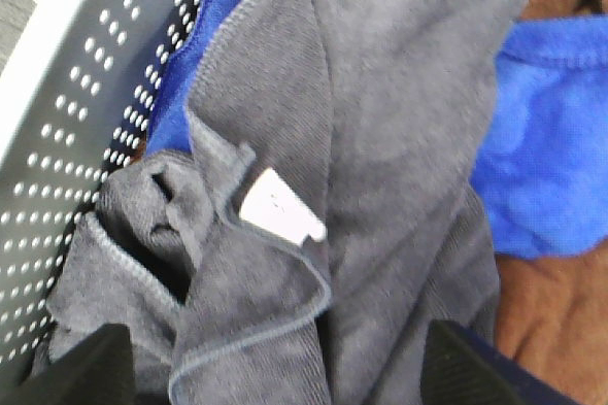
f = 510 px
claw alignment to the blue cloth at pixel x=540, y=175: right: 121 millimeters; up: 11 millimeters
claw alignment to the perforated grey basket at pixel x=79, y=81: left: 64 millimeters; up: 56 millimeters
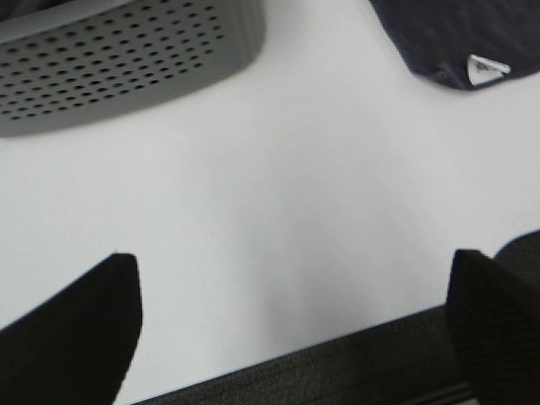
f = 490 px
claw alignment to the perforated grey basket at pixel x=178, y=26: left: 63 millimeters; up: 44 millimeters
